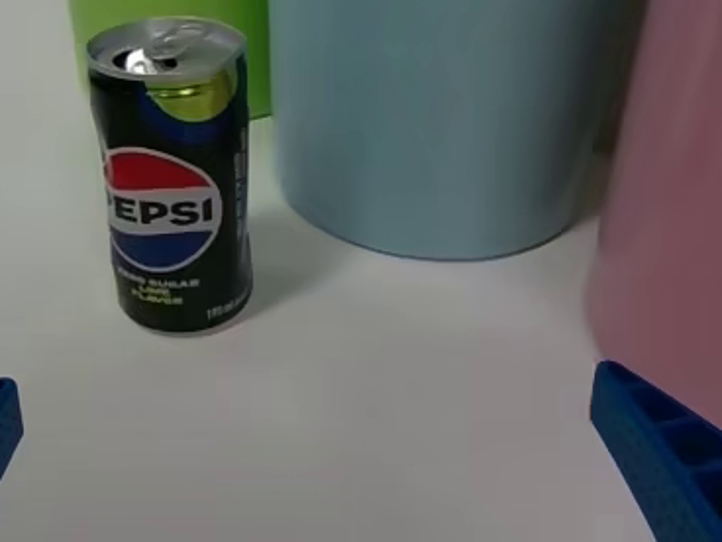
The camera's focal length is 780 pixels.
Prompt: Longest side of the can located at (171, 118) — how long in cm? Just the number.
Response: 11.1

Prompt: How far do you reckon the can located at (171, 118) is from the pink bin located at (687, 271) in cm? Just the number.
Response: 16.0

Prompt: The can located at (171, 118) less wide than 3 cm? Return a boolean.
Response: False

